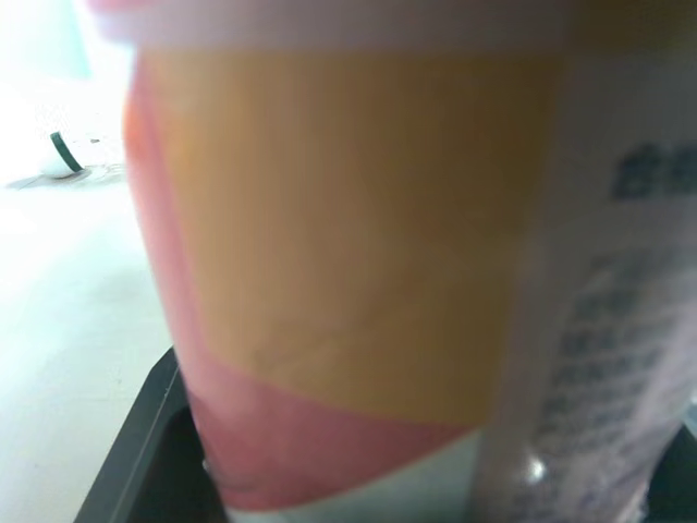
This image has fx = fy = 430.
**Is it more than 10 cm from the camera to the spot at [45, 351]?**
yes

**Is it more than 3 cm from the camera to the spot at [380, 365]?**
yes

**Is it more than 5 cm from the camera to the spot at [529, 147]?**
no

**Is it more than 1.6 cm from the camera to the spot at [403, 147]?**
yes

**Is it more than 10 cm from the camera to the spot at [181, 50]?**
no

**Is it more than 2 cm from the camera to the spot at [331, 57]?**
yes

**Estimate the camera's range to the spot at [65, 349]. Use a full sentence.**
The estimated depth of the spot at [65, 349] from the camera is 13.5 cm.

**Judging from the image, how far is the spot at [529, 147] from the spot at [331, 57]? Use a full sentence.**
The segment joining the spot at [529, 147] and the spot at [331, 57] has a length of 2.0 cm.

